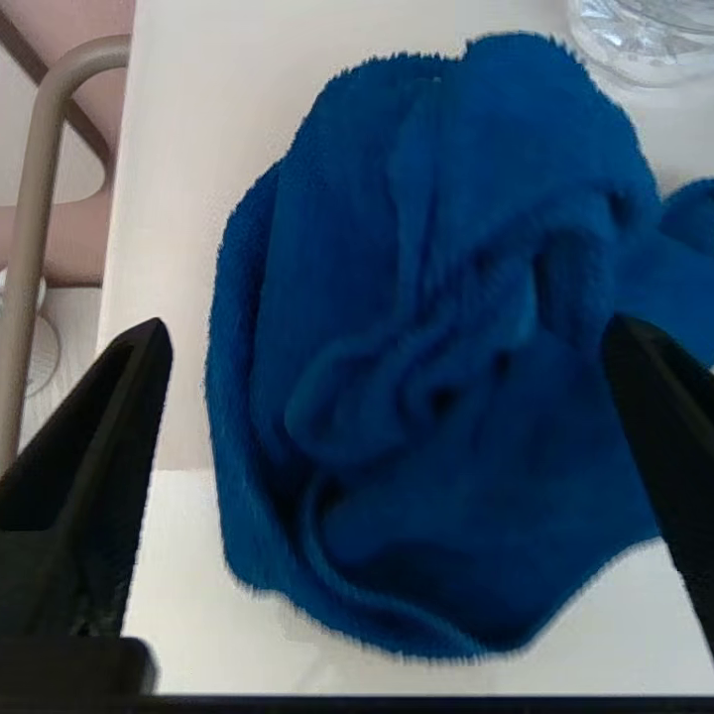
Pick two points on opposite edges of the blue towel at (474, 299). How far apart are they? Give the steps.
Real size ≈ 13.9 cm
Endpoints: (340, 631), (572, 59)
Size in pixels = √((572 - 340)² + (631 - 59)²) = 617 px
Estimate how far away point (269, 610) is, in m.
0.190
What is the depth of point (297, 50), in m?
0.232
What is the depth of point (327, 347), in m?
0.148
